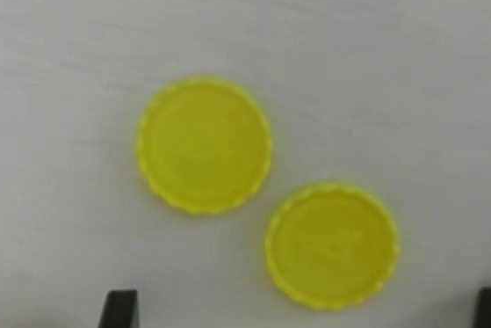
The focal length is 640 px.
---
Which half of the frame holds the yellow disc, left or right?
Right.
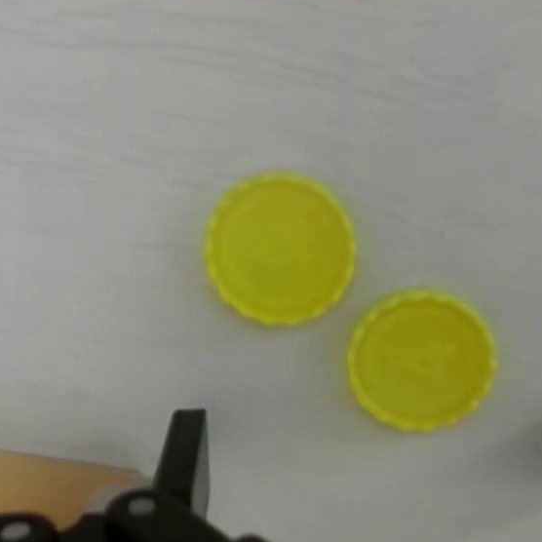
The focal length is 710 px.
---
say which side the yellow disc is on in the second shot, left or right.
Right.
